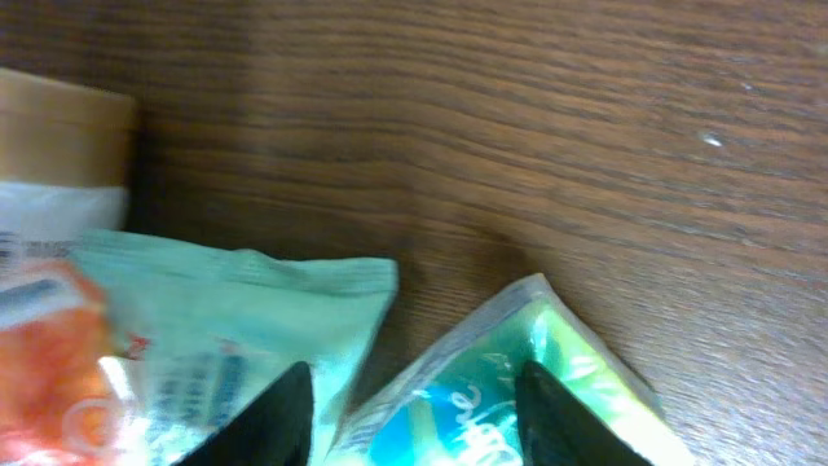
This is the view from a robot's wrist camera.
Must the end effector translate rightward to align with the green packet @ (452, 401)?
yes
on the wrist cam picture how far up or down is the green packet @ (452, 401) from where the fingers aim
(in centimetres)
down by 0.7cm
